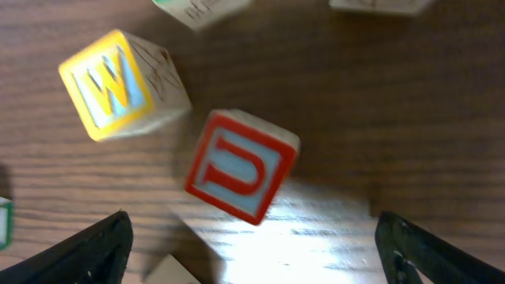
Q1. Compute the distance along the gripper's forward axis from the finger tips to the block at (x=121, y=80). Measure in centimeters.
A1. That'd be 1.8 centimeters.

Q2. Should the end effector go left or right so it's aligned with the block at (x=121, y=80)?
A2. Hmm, left.

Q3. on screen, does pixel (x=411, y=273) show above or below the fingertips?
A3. In the picture, pixel (x=411, y=273) is below the fingertips.

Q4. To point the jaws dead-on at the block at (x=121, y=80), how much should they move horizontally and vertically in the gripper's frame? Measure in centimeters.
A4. You'd move 4.5 centimeters to the left and 5.3 centimeters up.

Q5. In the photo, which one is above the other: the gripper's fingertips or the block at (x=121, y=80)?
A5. In the photo, the block at (x=121, y=80) is above the gripper's fingertips.

